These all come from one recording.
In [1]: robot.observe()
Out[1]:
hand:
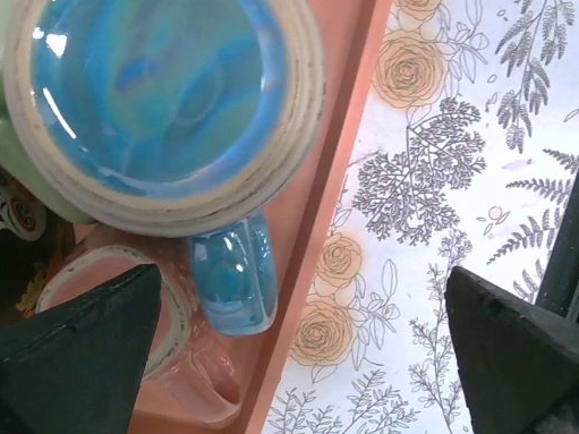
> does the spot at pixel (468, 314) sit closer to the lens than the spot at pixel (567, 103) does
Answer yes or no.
yes
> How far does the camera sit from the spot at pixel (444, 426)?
roughly 27.2 centimetres
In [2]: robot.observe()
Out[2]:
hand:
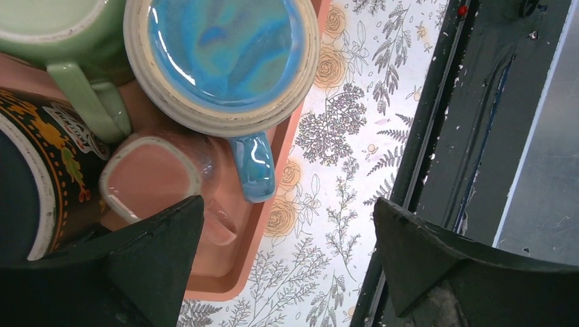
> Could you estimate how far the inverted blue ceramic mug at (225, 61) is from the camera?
roughly 12.5 centimetres
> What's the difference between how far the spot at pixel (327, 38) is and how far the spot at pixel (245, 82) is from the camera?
roughly 14.2 centimetres
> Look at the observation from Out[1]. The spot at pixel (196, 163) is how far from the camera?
roughly 12.4 centimetres
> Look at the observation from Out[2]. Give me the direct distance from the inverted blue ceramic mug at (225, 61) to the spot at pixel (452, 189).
roughly 29.6 centimetres
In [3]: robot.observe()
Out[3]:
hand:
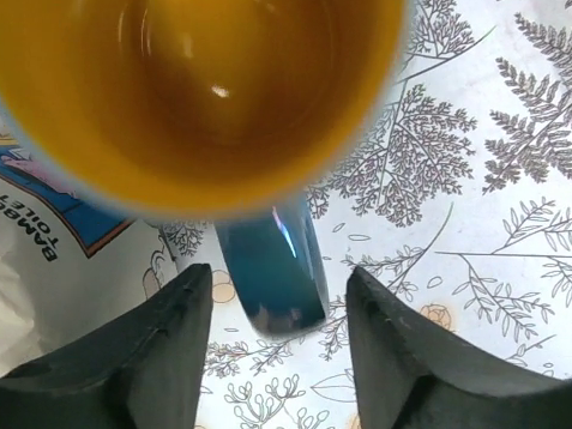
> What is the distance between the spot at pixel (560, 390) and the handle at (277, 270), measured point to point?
roughly 8.0 centimetres
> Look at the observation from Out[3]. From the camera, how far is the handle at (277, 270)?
roughly 11.7 centimetres
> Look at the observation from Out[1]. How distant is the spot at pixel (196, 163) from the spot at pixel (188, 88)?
roughly 1.9 centimetres
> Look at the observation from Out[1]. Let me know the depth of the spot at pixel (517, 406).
roughly 9.6 centimetres
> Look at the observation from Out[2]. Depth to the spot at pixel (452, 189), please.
roughly 32.3 centimetres
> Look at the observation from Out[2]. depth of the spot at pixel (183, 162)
roughly 14.8 centimetres
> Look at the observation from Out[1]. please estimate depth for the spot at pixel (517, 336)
roughly 9.6 centimetres
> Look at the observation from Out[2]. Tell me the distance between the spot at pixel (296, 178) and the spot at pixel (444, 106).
roughly 18.0 centimetres
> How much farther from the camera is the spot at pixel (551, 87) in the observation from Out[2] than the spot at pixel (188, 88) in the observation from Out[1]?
21.8 centimetres
